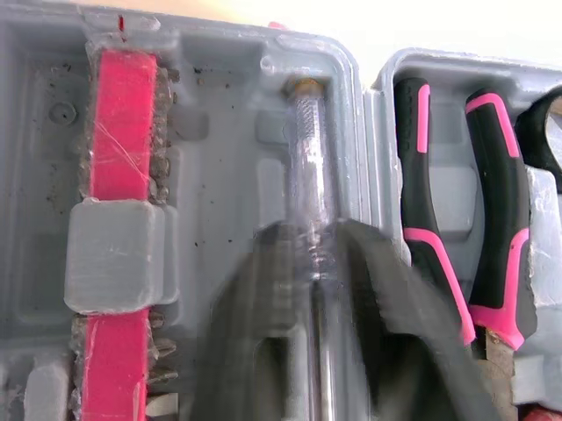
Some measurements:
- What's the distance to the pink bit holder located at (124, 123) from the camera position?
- Close to 3.9 in.
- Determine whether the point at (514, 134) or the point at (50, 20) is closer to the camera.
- Looks like the point at (50, 20).
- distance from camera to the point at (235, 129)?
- Somewhere near 4.6 in.
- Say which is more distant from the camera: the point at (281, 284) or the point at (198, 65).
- The point at (198, 65), it's more distant.
